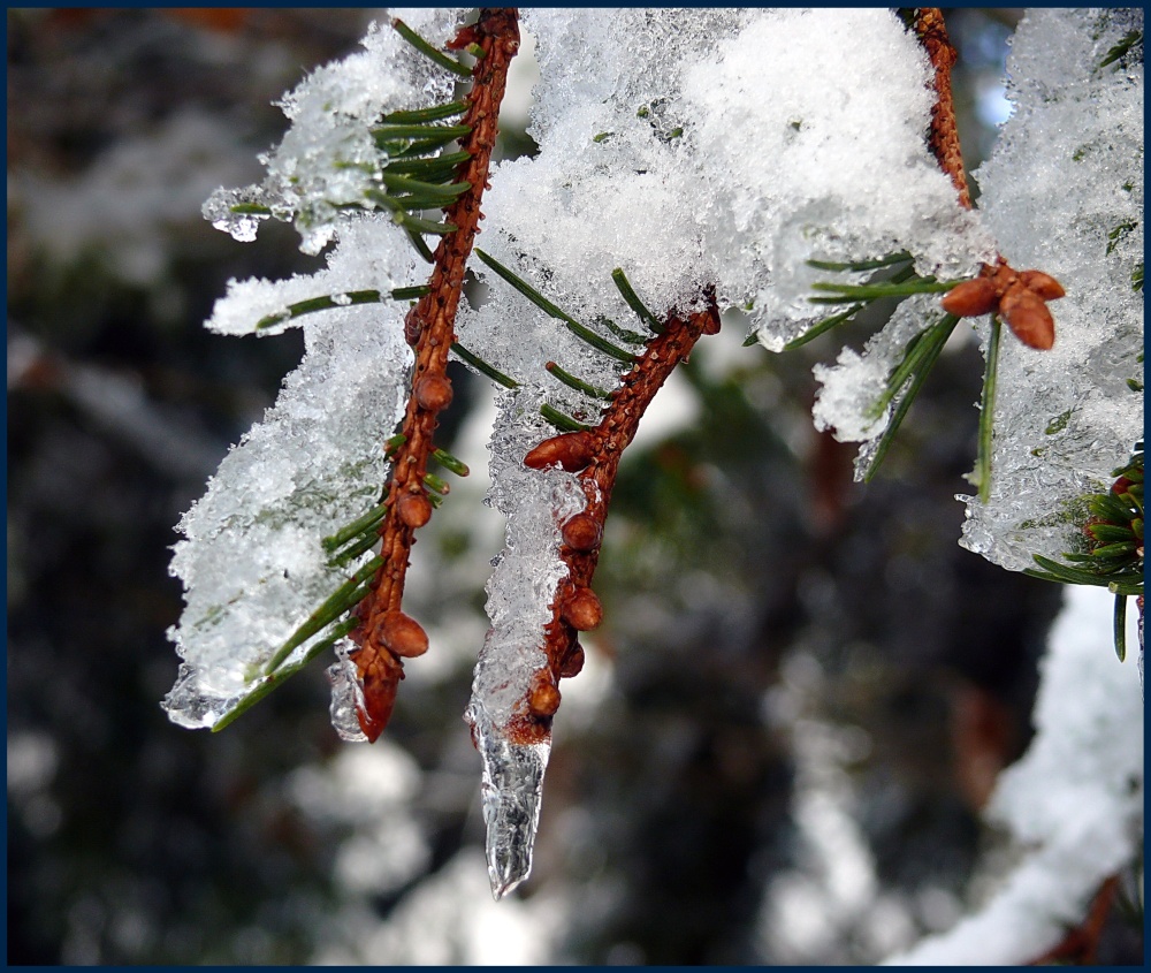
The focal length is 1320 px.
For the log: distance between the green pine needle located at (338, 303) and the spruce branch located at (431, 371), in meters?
Roughly 0.010 meters.
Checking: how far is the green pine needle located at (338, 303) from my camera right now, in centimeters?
Roughly 11.4 centimeters from the viewpoint.
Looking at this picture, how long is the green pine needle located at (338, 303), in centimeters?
I make the green pine needle located at (338, 303) about 1.5 centimeters.
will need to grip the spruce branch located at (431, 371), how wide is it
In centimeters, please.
Around 0.3 centimeters, I'd say.
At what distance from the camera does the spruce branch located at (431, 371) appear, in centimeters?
It's roughly 11.5 centimeters from the lens.
